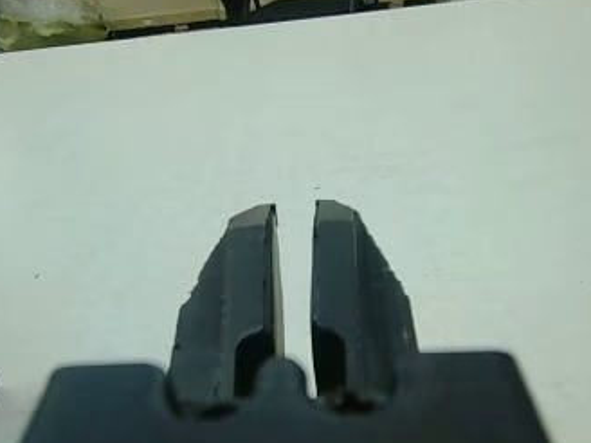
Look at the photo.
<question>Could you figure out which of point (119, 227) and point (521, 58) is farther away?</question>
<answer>point (521, 58)</answer>
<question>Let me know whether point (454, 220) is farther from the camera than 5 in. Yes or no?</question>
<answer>yes</answer>
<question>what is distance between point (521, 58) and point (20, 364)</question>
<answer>16.0 in</answer>
